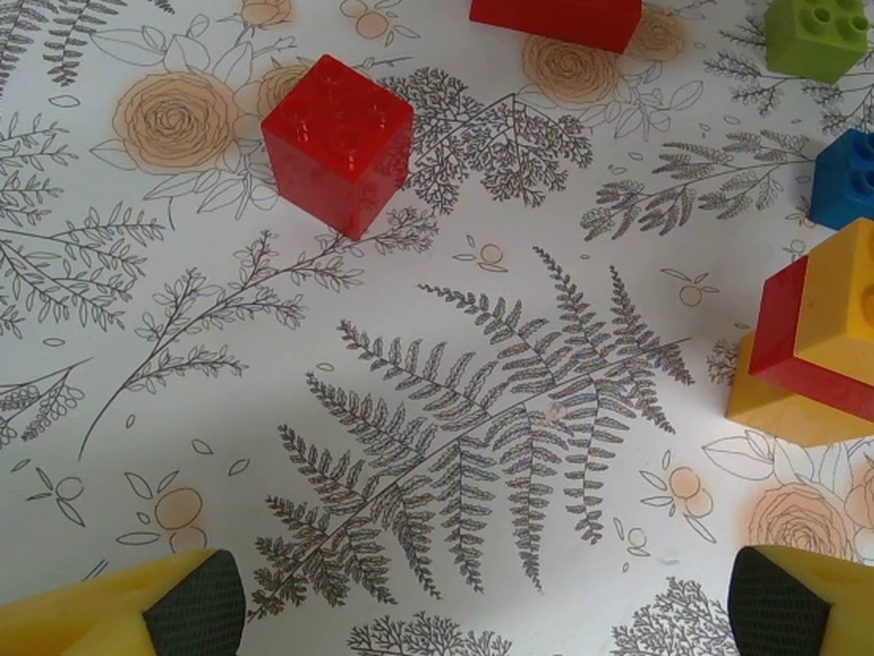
If the image centre were the origin and the x-axis pointed left, would the small green brick at 814,22's x value be negative or positive?
A: positive
B: negative
B
Using only one horizontal arrow key, which one, right or left, walks a crosshair from the red cube at 337,136 onto the small green brick at 814,22?
A: left
B: right
B
